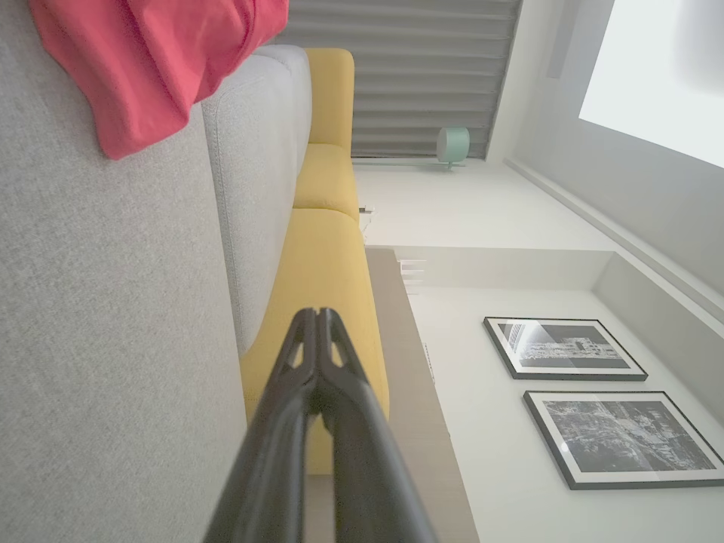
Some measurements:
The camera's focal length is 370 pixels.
(1) How far into the scene is pixel column 657, row 494, counting from the camera?
A. 2.38m
B. 1.30m
C. 4.32m
Solution: B. 1.30m
(2) What distance separates pixel column 183, row 119 from the camera?
A. 0.35m
B. 0.11m
C. 0.20m
Solution: C. 0.20m
(3) Which object, pixel column 138, row 266 or pixel column 485, row 189, has more distance to the camera?
A. pixel column 485, row 189
B. pixel column 138, row 266
Solution: A. pixel column 485, row 189
(4) How far from the camera would you say pixel column 433, row 449 is?
A. 4.84m
B. 1.07m
C. 10.27m
D. 2.28m
Solution: B. 1.07m
(5) So is pixel column 553, row 260 further from the camera than 4m, would you say?
A. No
B. Yes
Solution: A. No
(6) distance from pixel column 485, row 189 to pixel column 553, row 260?
A. 0.38m
B. 0.63m
C. 1.04m
D. 1.72m
Solution: C. 1.04m
(7) Estimate the distance between the camera and pixel column 685, row 26.
A. 2.20m
B. 0.59m
C. 1.14m
D. 0.31m
Solution: A. 2.20m
